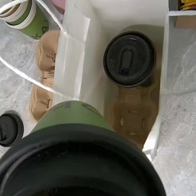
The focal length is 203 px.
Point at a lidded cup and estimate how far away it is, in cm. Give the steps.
Pixel: (130, 59)
Edge pixels: (103, 59), (154, 59)
Size in pixels = 154 - 103 = 51 px
True size ~ 8.4 cm
Depth = focal length * true size / size in pixels = 203 * 8.4 / 51 = 33.4 cm
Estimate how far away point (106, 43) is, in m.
0.387
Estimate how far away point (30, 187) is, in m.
0.071
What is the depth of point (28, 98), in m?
0.578
